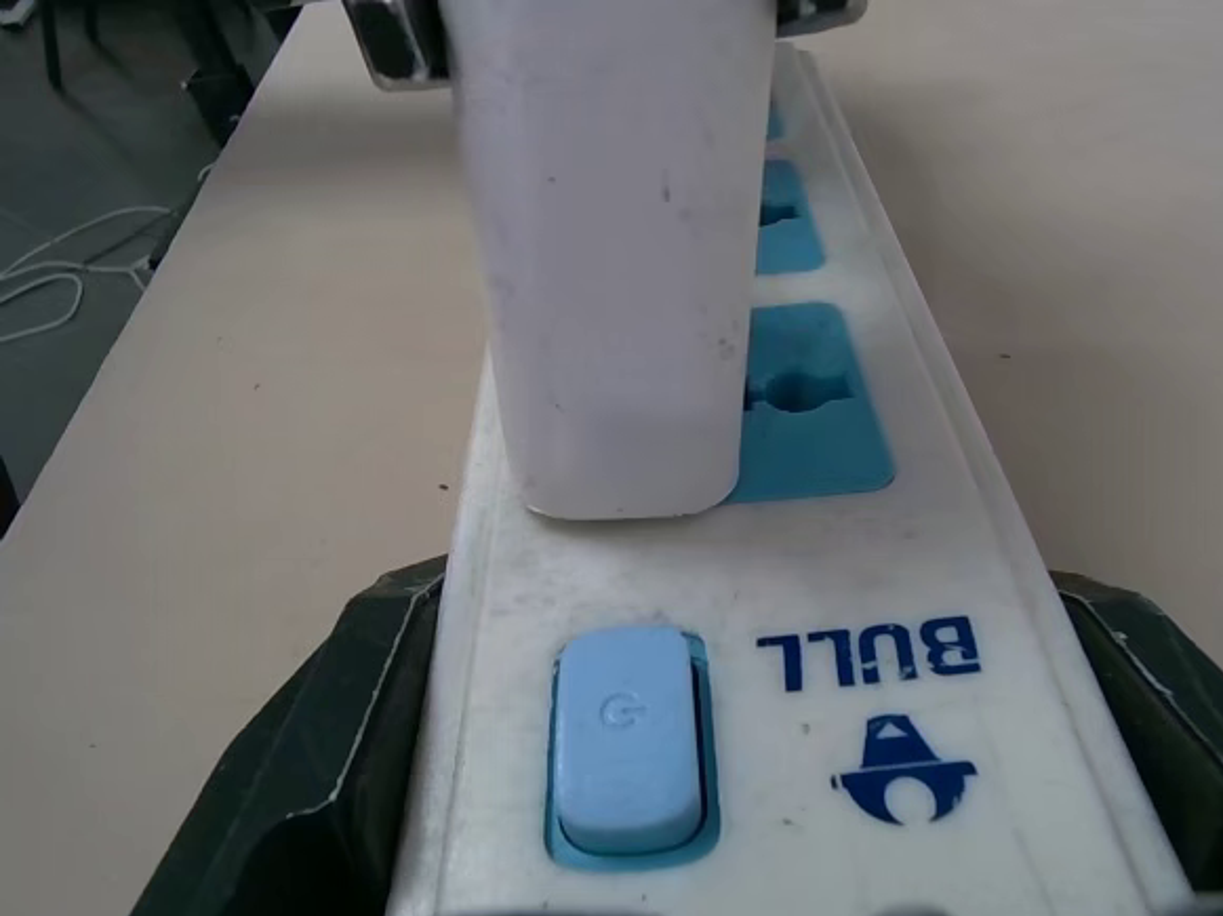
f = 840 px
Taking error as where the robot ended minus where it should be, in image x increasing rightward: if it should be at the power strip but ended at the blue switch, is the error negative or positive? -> negative
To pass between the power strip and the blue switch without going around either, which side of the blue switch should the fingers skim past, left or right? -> right
